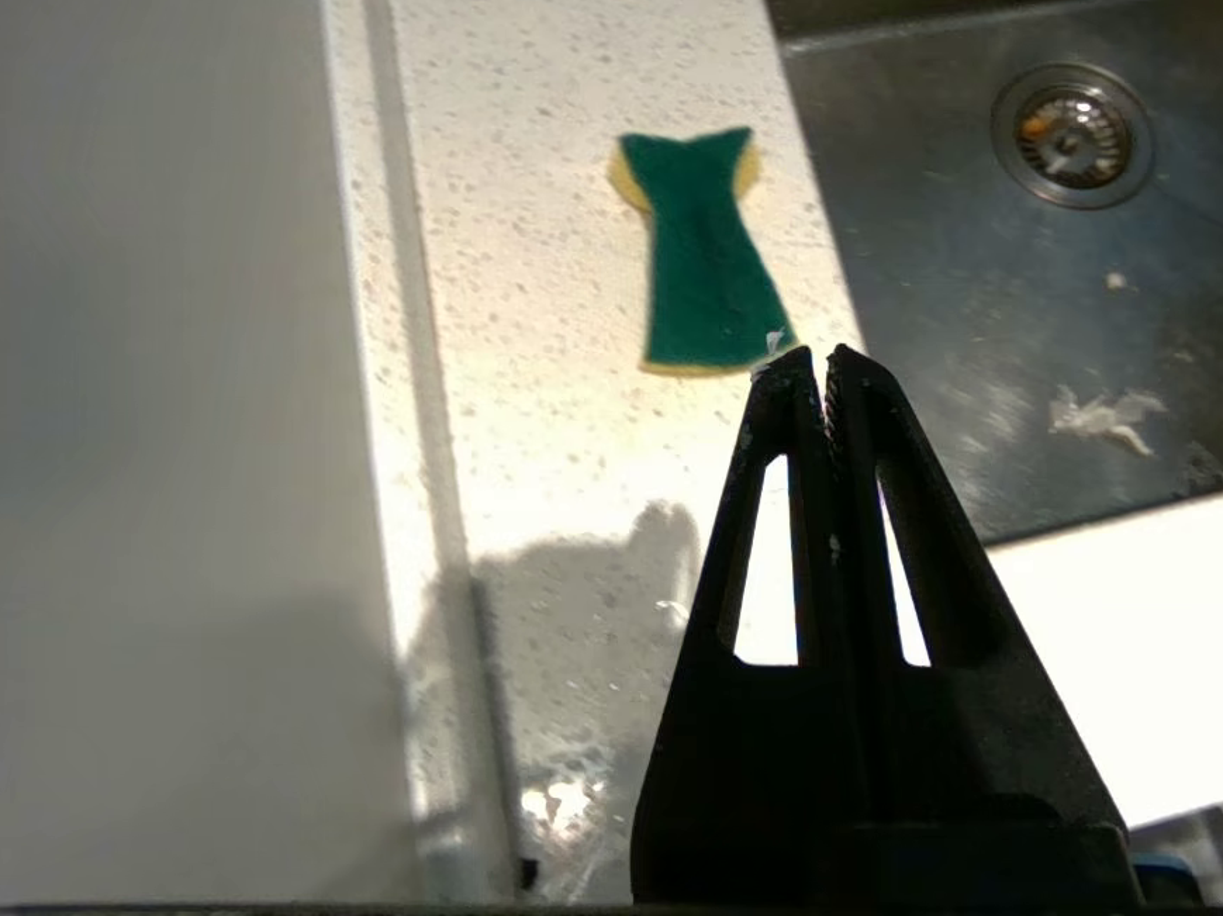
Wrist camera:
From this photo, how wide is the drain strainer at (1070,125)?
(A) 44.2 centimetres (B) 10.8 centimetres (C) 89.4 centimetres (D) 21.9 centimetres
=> B
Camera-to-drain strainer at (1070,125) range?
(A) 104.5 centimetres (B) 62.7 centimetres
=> B
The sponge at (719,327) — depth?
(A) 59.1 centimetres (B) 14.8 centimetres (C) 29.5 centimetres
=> C
